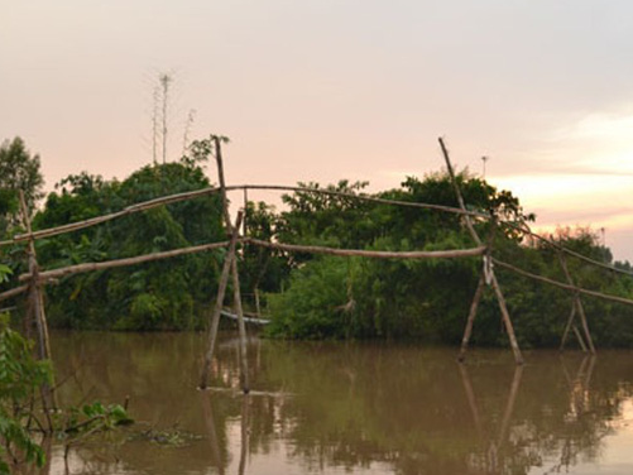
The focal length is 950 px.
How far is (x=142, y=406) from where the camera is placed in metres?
10.5

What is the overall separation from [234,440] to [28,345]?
4.22 m

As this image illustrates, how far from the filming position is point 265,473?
283 inches

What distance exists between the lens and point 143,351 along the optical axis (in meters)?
18.2

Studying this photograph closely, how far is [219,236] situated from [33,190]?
52.4ft

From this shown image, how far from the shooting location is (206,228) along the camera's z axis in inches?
1008

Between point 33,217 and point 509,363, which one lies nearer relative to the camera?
point 509,363

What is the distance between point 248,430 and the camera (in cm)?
903

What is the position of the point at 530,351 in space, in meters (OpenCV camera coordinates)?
(3.84, 2.06, 17.09)

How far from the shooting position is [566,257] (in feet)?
58.6

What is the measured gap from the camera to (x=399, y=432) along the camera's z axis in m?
9.09

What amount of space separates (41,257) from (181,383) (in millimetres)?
14436

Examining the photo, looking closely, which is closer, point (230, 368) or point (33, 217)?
point (230, 368)

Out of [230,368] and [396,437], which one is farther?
[230,368]

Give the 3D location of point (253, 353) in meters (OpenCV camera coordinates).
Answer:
(-1.19, 2.19, 17.92)

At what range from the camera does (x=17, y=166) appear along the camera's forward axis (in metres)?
38.5

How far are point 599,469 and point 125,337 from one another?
648 inches

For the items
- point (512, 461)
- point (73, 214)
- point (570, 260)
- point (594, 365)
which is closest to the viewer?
point (512, 461)

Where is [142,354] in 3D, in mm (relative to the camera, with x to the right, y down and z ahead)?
(-3245, 2175, 17626)

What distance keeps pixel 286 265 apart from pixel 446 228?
9.52m

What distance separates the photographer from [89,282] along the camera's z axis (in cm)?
2475

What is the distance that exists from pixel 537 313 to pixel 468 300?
143 cm

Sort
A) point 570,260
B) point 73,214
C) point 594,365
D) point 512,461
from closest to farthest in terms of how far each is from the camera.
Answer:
point 512,461 → point 594,365 → point 570,260 → point 73,214
